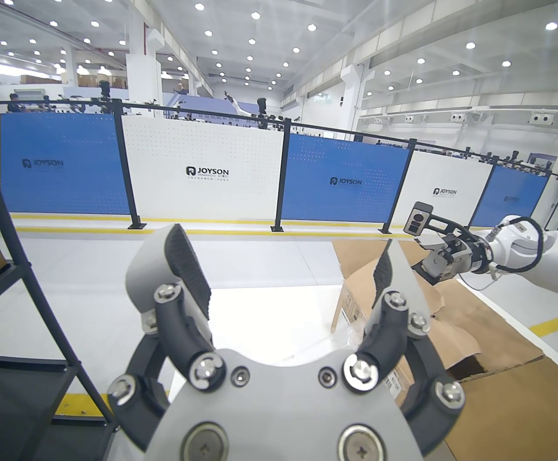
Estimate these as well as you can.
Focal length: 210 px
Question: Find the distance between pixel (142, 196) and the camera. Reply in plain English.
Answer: Roughly 2.08 meters from the viewpoint.

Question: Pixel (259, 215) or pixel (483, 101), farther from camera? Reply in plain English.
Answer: Pixel (483, 101) is further.

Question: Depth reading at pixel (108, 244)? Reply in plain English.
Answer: About 1.85 meters.

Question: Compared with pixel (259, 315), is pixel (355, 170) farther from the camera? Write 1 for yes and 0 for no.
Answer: 1

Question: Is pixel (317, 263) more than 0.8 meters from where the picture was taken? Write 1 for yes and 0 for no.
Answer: 1

